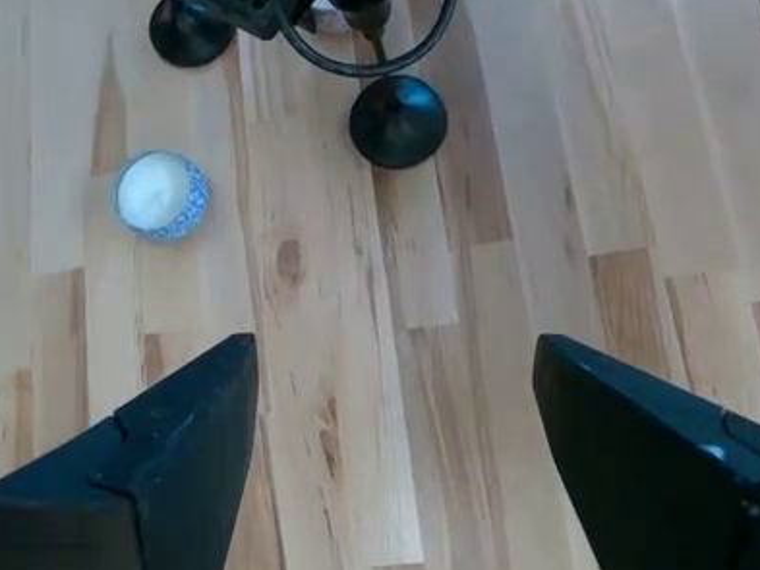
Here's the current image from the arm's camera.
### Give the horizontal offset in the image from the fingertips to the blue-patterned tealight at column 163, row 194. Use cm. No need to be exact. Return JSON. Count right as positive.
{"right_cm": -14}

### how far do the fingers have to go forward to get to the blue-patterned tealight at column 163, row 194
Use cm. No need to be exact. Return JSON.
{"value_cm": 33}

